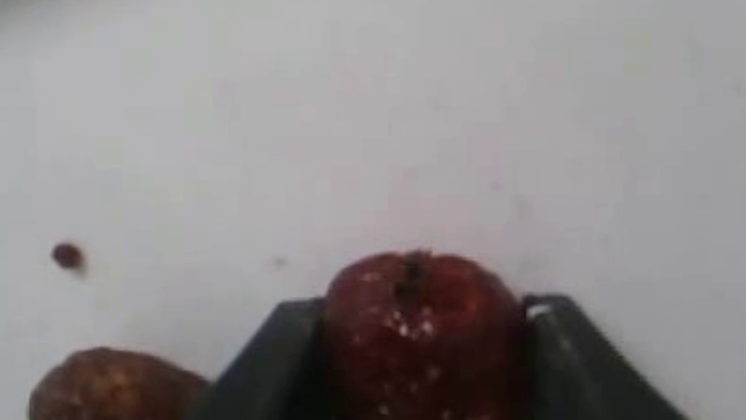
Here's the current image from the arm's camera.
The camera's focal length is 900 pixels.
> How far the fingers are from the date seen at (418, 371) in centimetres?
1.6 centimetres
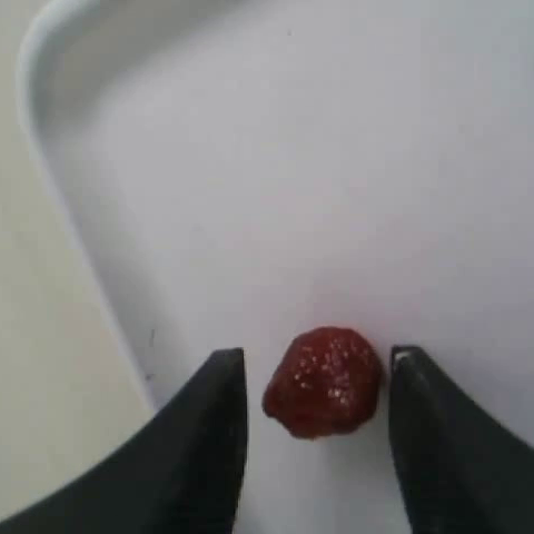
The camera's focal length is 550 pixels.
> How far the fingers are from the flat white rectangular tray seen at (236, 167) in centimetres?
5.4 centimetres
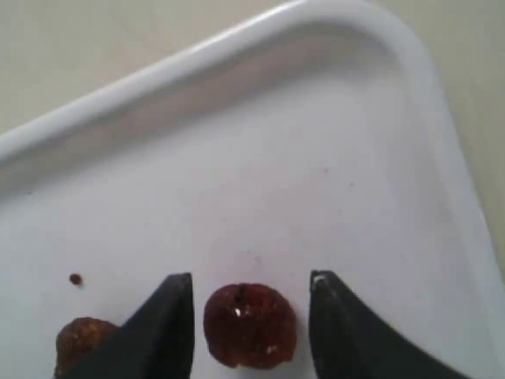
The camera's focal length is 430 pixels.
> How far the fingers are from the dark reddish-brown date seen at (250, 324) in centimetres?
1.0 centimetres
